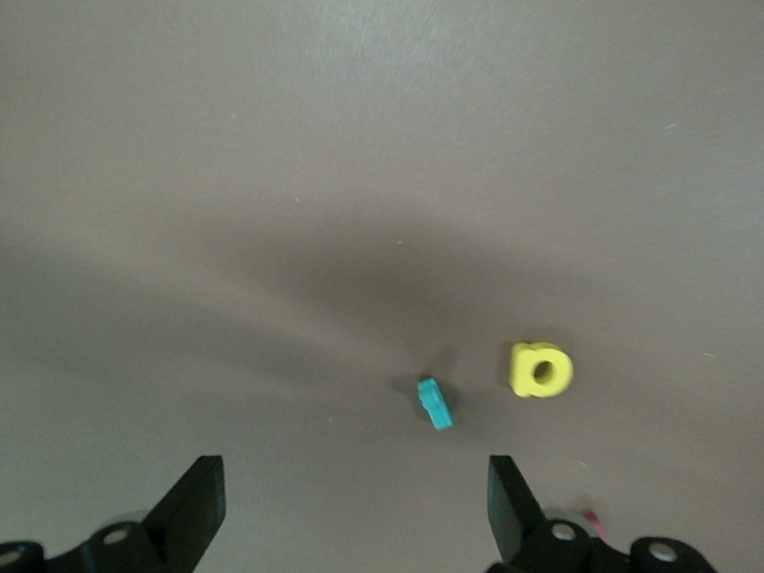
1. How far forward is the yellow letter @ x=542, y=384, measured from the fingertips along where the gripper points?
About 4.4 centimeters
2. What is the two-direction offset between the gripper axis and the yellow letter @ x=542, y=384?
Right: 8.0 centimeters, up: 1.7 centimeters
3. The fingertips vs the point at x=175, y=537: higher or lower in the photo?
Higher
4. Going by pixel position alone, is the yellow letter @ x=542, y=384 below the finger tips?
No
